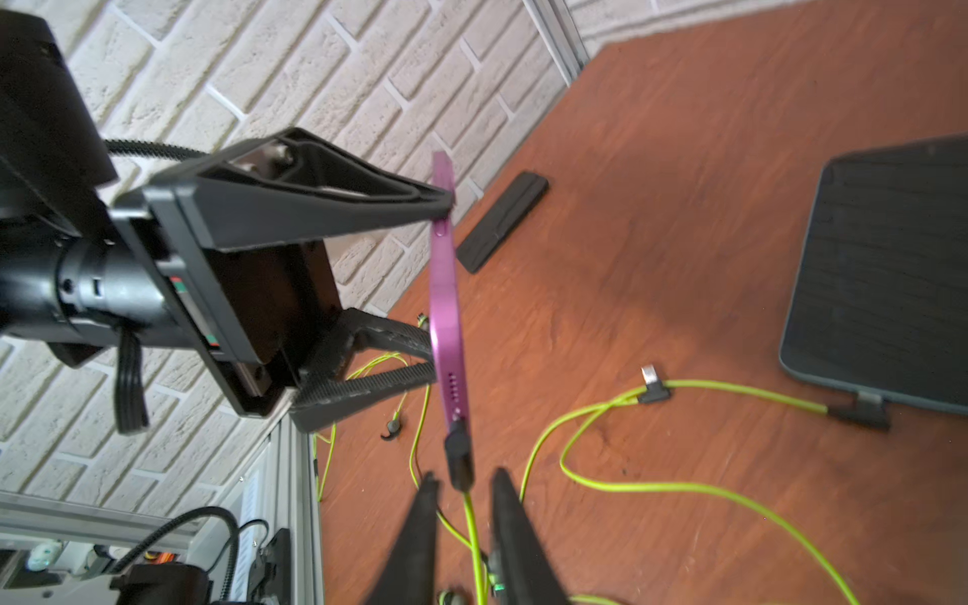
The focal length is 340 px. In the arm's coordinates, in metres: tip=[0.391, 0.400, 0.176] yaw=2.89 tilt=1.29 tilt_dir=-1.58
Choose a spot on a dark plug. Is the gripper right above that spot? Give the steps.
Dark plug: at (458, 456)
Going straight down, the gripper lands at: (654, 558)
Offset right in the image ~ -0.001 m
Offset up in the image ~ 0.008 m
Image right, in the arm's axes = (cos(yaw), sin(yaw)) = (cos(2.89), sin(2.89)) = (-0.969, 0.249)
Image up, in the arm's axes = (-sin(yaw), cos(yaw)) = (-0.249, -0.969)
Move = offset right * image right + offset up * image up = -0.001 * (-0.969, 0.249) + 0.008 * (-0.249, -0.969) = (-0.001, -0.008) m
Goal = tip + move = (0.391, 0.400) + (-0.001, -0.008) = (0.390, 0.392) m
Length of the move = sqrt((-0.001)**2 + (-0.008)**2) = 0.008 m
Lined up (within 0.02 m)? 0.008 < 0.02, so yes
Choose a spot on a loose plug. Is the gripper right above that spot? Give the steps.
Loose plug: at (652, 387)
Going straight down, the gripper lands at: (654, 558)
Offset right in the image ~ 0.030 m
Offset up in the image ~ 0.082 m
Image right, in the arm's axes = (cos(yaw), sin(yaw)) = (cos(2.89), sin(2.89)) = (-0.969, 0.249)
Image up, in the arm's axes = (-sin(yaw), cos(yaw)) = (-0.249, -0.969)
Move = offset right * image right + offset up * image up = 0.030 * (-0.969, 0.249) + 0.082 * (-0.249, -0.969) = (-0.049, -0.072) m
Goal = tip + move = (0.391, 0.400) + (-0.049, -0.072) = (0.342, 0.328) m
Length of the move = sqrt((-0.049)**2 + (-0.072)**2) = 0.087 m
Lined up (within 0.02 m)? 0.087 >= 0.02, so no
